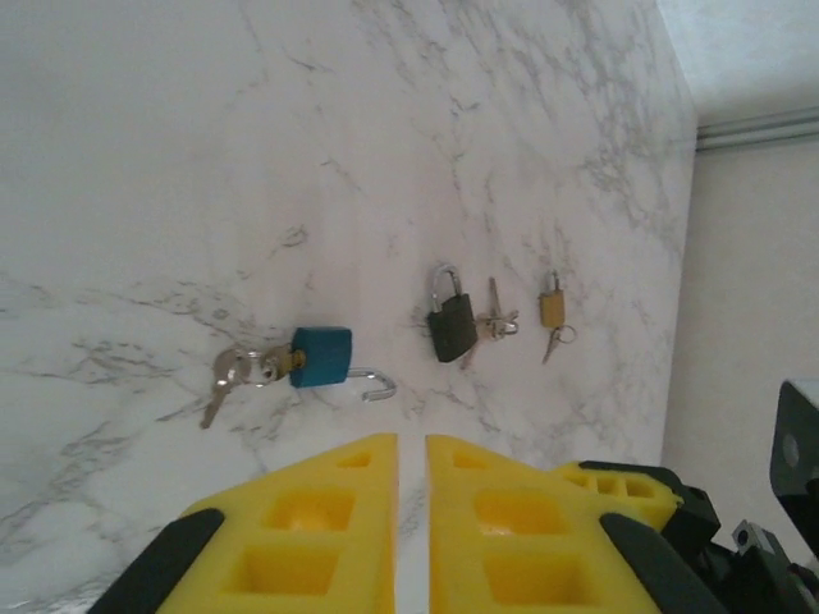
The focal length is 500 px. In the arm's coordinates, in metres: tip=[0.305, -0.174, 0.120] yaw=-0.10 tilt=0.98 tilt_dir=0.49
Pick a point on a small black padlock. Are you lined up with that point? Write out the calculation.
Small black padlock: at (451, 320)
Where the gripper would land if lowered vertically: (155, 385)
Error right in the picture ≈ 0.148 m
Error up in the picture ≈ 0.015 m
Picture right, in the arm's axes = (cos(yaw), sin(yaw)) = (cos(-0.10), sin(-0.10)) = (0.995, -0.100)
Picture up, in the arm's axes = (-sin(yaw), cos(yaw)) = (0.100, 0.995)
Move = error right * picture right + error up * picture up = 0.148 * (0.995, -0.100) + 0.015 * (0.100, 0.995) = (0.149, 0.000) m
Target = tip + move = (0.305, -0.174) + (0.149, 0.000) = (0.454, -0.174) m
Distance to move = sqrt(0.149^2 + 0.000^2) = 0.149 m
Lined up (within 0.02 m)? 0.149 >= 0.02, so no
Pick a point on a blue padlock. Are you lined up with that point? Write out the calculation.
Blue padlock: at (325, 346)
Where the gripper would land if lowered vertically: (155, 385)
Error right in the picture ≈ 0.063 m
Error up in the picture ≈ 0.008 m
Picture right, in the arm's axes = (cos(yaw), sin(yaw)) = (cos(-0.10), sin(-0.10)) = (0.995, -0.100)
Picture up, in the arm's axes = (-sin(yaw), cos(yaw)) = (0.100, 0.995)
Move = error right * picture right + error up * picture up = 0.063 * (0.995, -0.100) + 0.008 * (0.100, 0.995) = (0.063, 0.002) m
Target = tip + move = (0.305, -0.174) + (0.063, 0.002) = (0.368, -0.172) m
Distance to move = sqrt(0.063^2 + 0.002^2) = 0.063 m
Lined up (within 0.02 m)? 0.063 >= 0.02, so no
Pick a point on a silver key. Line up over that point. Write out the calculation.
Silver key: at (232, 365)
Where the gripper would land if lowered vertically: (155, 385)
Error right in the picture ≈ 0.028 m
Error up in the picture ≈ 0.003 m
Picture right, in the arm's axes = (cos(yaw), sin(yaw)) = (cos(-0.10), sin(-0.10)) = (0.995, -0.100)
Picture up, in the arm's axes = (-sin(yaw), cos(yaw)) = (0.100, 0.995)
Move = error right * picture right + error up * picture up = 0.028 * (0.995, -0.100) + 0.003 * (0.100, 0.995) = (0.028, 0.000) m
Target = tip + move = (0.305, -0.174) + (0.028, 0.000) = (0.333, -0.174) m
Distance to move = sqrt(0.028^2 + 0.000^2) = 0.028 m
Already lined up (within 0.02 m)? 0.028 >= 0.02, so no
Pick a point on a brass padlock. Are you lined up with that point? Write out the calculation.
Brass padlock: at (553, 301)
Where the gripper would land if lowered vertically: (155, 385)
Error right in the picture ≈ 0.284 m
Error up in the picture ≈ 0.023 m
Picture right, in the arm's axes = (cos(yaw), sin(yaw)) = (cos(-0.10), sin(-0.10)) = (0.995, -0.100)
Picture up, in the arm's axes = (-sin(yaw), cos(yaw)) = (0.100, 0.995)
Move = error right * picture right + error up * picture up = 0.284 * (0.995, -0.100) + 0.023 * (0.100, 0.995) = (0.285, -0.006) m
Target = tip + move = (0.305, -0.174) + (0.285, -0.006) = (0.590, -0.180) m
Distance to move = sqrt(0.285^2 + (-0.006)^2) = 0.285 m
Lined up (within 0.02 m)? 0.285 >= 0.02, so no
